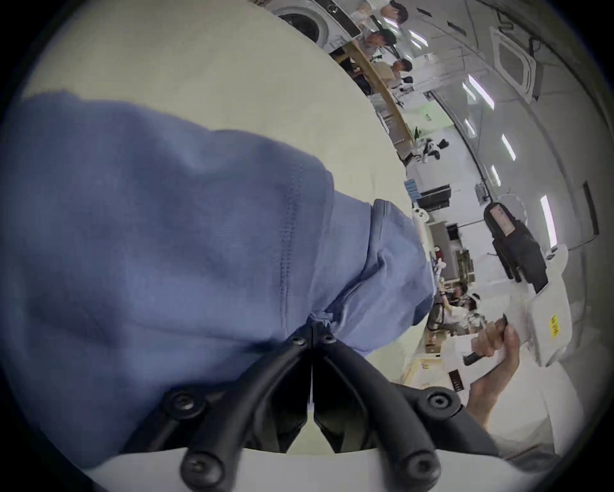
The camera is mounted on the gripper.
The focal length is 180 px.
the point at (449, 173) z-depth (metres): 3.36
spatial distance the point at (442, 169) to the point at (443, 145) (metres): 0.91
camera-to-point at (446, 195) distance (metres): 4.16
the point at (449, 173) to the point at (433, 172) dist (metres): 0.44
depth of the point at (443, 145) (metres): 2.75
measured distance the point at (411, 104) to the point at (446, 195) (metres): 3.06
